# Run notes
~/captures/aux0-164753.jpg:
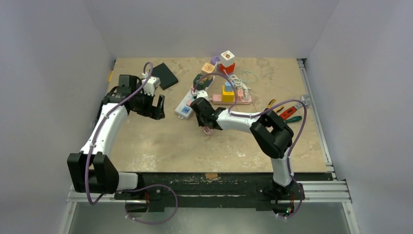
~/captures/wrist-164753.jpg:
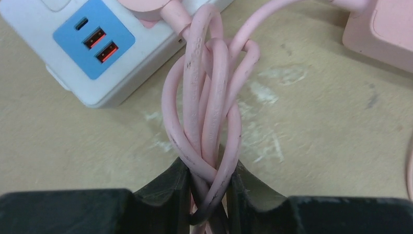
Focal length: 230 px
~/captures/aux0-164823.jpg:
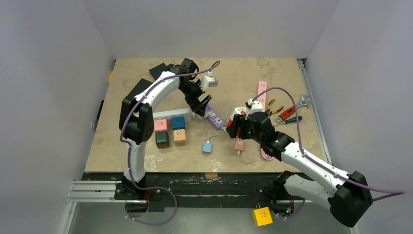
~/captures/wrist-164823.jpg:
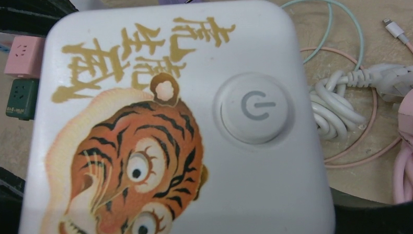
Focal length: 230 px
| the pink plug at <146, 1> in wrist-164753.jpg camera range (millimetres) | 115 |
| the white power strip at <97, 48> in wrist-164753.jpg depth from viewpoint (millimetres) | 126 |
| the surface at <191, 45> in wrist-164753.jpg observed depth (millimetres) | 99 |
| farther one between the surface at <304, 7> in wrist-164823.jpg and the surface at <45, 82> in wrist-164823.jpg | surface at <304, 7> in wrist-164823.jpg |
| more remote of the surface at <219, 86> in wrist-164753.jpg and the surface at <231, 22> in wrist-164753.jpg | surface at <231, 22> in wrist-164753.jpg |
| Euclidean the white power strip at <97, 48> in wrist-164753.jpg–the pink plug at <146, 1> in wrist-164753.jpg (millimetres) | 38 |
